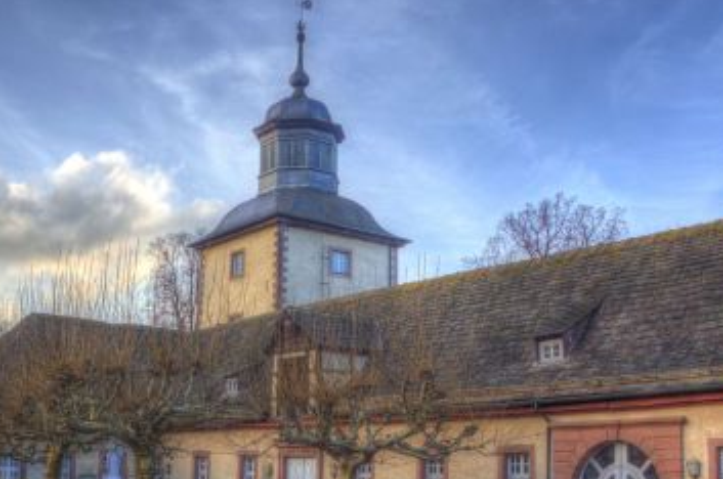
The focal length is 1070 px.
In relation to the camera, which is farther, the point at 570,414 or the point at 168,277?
the point at 168,277

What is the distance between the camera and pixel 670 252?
23.6 meters

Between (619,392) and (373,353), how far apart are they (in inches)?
241

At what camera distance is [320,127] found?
157ft

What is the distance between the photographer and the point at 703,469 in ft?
62.6

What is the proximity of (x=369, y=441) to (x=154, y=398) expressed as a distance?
5.11 meters

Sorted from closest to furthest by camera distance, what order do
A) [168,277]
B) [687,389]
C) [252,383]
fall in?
[687,389], [252,383], [168,277]

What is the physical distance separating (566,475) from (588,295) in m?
4.58

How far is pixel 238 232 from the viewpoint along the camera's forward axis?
4687cm

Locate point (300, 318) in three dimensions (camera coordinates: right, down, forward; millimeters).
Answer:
(-1606, 2061, 27730)

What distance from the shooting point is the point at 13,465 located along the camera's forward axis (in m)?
41.2

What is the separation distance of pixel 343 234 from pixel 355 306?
15.0m

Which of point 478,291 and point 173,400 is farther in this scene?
point 478,291

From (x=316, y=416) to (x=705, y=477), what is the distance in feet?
24.9

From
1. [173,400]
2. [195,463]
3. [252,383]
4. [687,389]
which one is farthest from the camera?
[195,463]

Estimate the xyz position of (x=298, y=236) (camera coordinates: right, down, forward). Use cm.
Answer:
(-267, -12, 4469)

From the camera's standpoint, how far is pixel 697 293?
2160 cm

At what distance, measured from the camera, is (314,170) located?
47.6 metres

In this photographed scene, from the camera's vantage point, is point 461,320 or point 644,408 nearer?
point 644,408

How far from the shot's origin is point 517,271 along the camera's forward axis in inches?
1076

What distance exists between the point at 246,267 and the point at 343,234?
4.42 meters

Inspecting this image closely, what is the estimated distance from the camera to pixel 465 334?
2595cm

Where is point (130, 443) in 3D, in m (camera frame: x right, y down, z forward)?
(-5.14, 4.52, 23.30)
